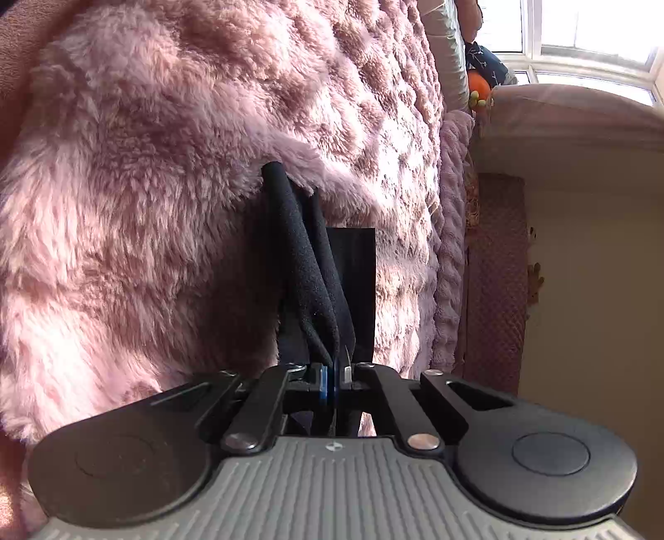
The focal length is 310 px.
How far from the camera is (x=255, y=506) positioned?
42mm

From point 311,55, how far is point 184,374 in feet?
0.803

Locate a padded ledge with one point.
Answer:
(581, 116)

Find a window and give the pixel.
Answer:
(581,37)

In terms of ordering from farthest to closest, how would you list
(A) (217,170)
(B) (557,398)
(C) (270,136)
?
(B) (557,398)
(C) (270,136)
(A) (217,170)

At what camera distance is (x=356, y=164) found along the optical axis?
0.998 feet

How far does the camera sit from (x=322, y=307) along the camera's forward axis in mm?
143

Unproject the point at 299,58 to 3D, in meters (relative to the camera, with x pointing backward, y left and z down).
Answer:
(-0.189, 0.025, -0.165)

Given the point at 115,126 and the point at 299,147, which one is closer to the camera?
the point at 115,126

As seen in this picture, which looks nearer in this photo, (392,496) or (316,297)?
(392,496)

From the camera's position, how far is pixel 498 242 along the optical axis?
1.954 m

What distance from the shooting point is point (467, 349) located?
76.13 inches

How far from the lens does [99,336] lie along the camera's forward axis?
9.5cm

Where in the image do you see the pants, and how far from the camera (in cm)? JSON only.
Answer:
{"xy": [305, 266], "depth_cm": 14.4}

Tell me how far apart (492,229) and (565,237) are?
0.736m

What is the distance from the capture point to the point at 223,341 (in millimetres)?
157

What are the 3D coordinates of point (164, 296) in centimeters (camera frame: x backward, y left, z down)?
(-12.6, 7.6, 0.7)

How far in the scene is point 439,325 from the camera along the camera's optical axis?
0.890 m

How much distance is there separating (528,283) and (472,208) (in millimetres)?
827

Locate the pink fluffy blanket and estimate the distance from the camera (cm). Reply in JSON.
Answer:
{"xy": [145, 187], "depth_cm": 10.9}

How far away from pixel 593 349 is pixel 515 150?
5.441 ft
